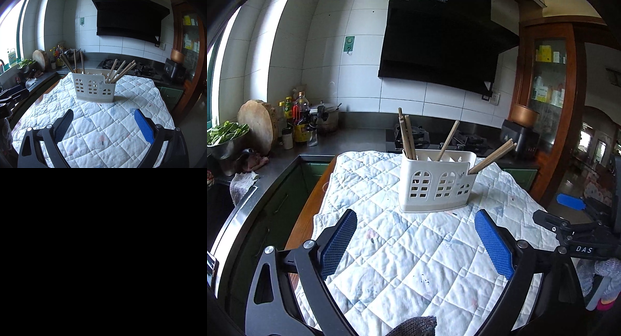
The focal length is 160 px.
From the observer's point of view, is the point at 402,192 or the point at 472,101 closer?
the point at 402,192

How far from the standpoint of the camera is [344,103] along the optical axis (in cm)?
102.1

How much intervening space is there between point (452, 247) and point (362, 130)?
95.8cm

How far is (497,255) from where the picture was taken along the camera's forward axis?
7.2cm

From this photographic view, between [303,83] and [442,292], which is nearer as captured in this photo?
[442,292]

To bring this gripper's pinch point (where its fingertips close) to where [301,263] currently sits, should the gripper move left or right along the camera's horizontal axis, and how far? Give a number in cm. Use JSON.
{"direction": "left", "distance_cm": 5.3}

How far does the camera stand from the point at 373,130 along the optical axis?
41.79 inches

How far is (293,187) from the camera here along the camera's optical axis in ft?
1.825

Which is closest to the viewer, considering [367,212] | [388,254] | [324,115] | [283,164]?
[388,254]

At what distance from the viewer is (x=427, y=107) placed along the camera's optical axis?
1.158m

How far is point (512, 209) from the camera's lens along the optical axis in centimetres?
43.1

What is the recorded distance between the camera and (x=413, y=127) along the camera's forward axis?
1054 mm

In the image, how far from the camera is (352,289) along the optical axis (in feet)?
0.621

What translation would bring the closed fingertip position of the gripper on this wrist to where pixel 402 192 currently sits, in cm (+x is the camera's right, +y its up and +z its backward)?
(-3.0, -2.5, -23.4)

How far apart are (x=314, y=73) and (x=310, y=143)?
2.000 ft

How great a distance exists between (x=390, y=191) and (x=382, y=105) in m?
0.843

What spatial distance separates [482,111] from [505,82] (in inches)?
15.73

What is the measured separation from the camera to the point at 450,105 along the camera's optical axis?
3.864ft

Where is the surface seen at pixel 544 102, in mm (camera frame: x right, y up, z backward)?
(1072, 542, -925)

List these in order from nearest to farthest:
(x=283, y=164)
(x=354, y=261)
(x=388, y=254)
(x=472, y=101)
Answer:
(x=354, y=261) < (x=388, y=254) < (x=283, y=164) < (x=472, y=101)

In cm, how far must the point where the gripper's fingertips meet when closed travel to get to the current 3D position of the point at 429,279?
19.0

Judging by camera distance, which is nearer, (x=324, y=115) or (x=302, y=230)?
(x=302, y=230)

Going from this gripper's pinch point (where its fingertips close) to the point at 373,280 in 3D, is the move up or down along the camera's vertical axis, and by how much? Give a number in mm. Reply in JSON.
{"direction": "down", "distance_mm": 156}

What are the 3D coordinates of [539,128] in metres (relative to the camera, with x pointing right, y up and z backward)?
(1.054, 0.330, -1.026)

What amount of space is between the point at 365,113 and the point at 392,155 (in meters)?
0.580

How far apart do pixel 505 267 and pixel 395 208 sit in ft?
1.143

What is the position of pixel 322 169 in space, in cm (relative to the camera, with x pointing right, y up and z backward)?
(-44.3, -1.1, -67.4)
